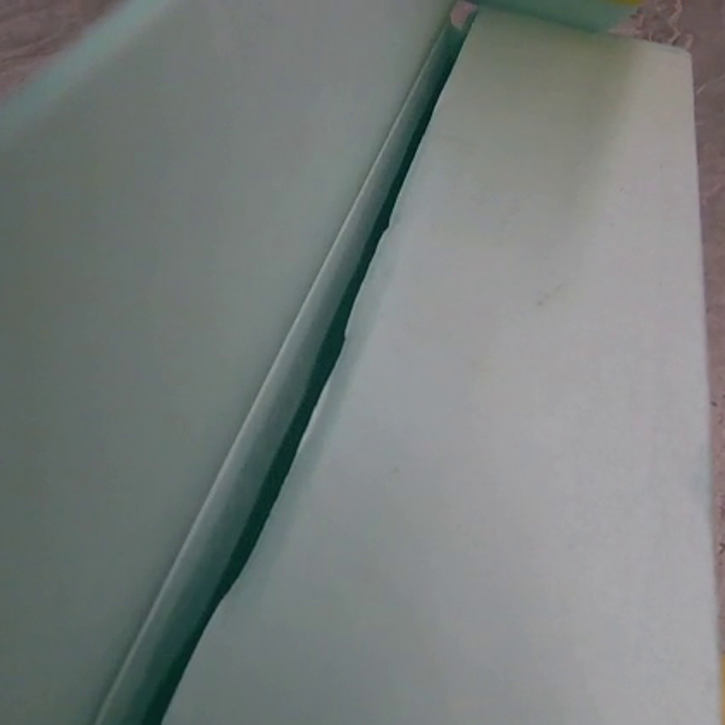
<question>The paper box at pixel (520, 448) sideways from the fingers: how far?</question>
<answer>1.3 cm to the right.</answer>
